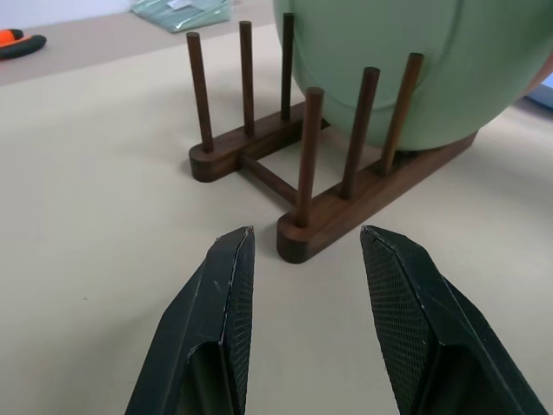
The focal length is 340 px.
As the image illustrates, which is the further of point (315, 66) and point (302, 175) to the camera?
point (315, 66)

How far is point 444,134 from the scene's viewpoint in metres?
0.20

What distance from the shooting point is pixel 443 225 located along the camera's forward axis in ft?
0.70

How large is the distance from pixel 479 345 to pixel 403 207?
174mm

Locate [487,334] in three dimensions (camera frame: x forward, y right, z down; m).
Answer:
(0.063, 0.039, 0.023)

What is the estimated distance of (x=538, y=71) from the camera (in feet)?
0.56

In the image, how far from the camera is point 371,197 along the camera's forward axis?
0.690 feet

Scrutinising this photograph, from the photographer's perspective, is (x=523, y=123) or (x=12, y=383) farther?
(x=523, y=123)

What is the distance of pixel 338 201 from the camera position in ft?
0.67

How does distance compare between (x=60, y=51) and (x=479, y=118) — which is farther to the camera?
(x=60, y=51)

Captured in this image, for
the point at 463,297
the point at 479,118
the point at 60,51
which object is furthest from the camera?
the point at 60,51

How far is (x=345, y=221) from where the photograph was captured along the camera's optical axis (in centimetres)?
19.9

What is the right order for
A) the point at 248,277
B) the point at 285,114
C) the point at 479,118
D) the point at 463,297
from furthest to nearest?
the point at 285,114 → the point at 479,118 → the point at 248,277 → the point at 463,297

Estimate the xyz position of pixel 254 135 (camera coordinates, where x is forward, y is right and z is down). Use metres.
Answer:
(0.256, -0.016, -0.054)

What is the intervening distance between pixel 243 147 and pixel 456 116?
13.6cm

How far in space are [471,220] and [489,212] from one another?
17 mm

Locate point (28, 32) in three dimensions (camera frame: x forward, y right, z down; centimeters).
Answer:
(47.1, -34.3, -24.3)

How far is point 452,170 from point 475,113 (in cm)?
7.8

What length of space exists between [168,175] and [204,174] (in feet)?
0.09

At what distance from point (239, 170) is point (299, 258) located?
94 mm

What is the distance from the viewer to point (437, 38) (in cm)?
16.6

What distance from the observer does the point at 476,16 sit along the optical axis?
15.1 centimetres

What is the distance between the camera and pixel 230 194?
9.13 inches
